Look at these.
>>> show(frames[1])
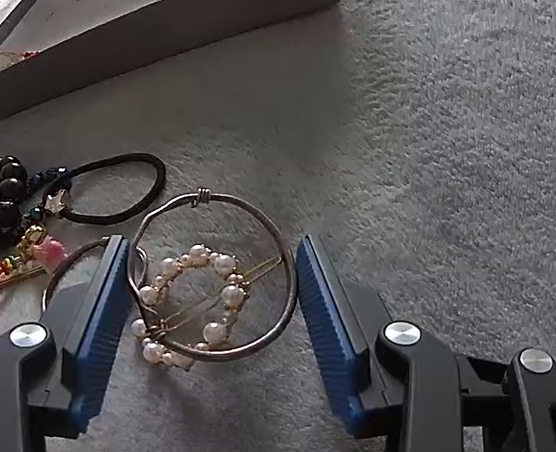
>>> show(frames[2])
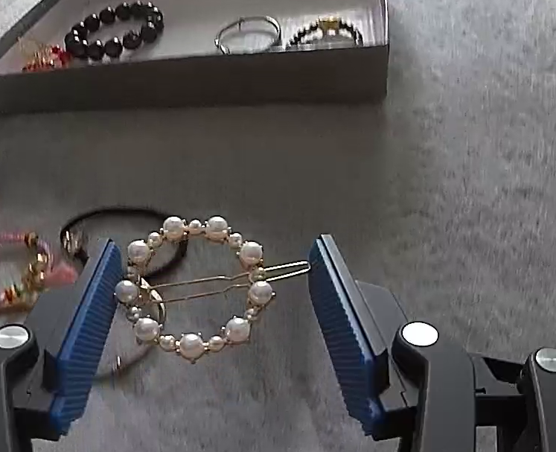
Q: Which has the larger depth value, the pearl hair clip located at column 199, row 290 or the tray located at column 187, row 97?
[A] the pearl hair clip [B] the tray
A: [B] the tray
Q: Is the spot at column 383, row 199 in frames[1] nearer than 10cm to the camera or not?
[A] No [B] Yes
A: [A] No
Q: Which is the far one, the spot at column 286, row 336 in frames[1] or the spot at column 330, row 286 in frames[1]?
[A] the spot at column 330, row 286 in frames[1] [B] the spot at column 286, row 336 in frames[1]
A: [B] the spot at column 286, row 336 in frames[1]
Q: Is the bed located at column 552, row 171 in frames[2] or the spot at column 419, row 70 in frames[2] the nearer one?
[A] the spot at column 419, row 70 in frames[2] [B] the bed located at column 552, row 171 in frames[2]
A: [B] the bed located at column 552, row 171 in frames[2]
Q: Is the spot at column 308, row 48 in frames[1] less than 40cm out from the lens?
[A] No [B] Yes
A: [B] Yes
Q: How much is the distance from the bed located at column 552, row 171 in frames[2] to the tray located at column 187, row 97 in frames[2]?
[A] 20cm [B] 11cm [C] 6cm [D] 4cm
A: [A] 20cm
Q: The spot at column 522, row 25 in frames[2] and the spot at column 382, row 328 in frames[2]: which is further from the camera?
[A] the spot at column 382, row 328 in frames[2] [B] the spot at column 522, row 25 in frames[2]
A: [B] the spot at column 522, row 25 in frames[2]
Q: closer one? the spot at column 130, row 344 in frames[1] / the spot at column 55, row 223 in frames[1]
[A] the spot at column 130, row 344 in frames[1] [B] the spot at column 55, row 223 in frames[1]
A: [A] the spot at column 130, row 344 in frames[1]
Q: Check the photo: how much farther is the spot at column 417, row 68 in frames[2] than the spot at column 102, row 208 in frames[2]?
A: 4cm
